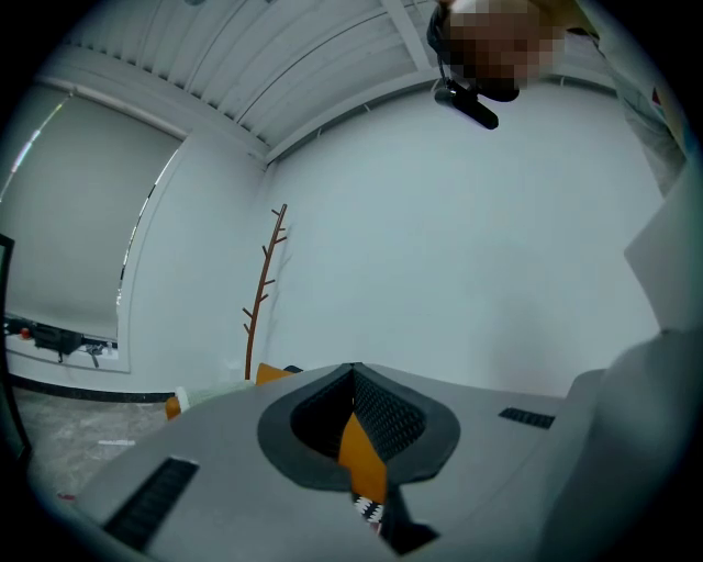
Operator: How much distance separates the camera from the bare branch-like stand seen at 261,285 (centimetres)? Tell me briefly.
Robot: The bare branch-like stand seen at 261,285 appears at a camera distance of 97.5 cm.
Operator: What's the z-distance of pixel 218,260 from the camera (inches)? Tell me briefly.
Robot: Seen from the camera, pixel 218,260 lies at a depth of 50.1 in.
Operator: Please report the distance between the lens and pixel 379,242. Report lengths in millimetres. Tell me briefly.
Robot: In camera coordinates, pixel 379,242 has a depth of 800 mm.
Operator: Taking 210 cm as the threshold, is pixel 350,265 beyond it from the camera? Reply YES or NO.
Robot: NO
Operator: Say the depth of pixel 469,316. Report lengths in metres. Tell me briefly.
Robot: The camera sees pixel 469,316 at a depth of 0.527 m.
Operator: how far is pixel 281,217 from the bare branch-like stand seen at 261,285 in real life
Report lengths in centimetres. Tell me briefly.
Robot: The distance separating the bare branch-like stand seen at 261,285 and pixel 281,217 is roughly 49.0 cm.
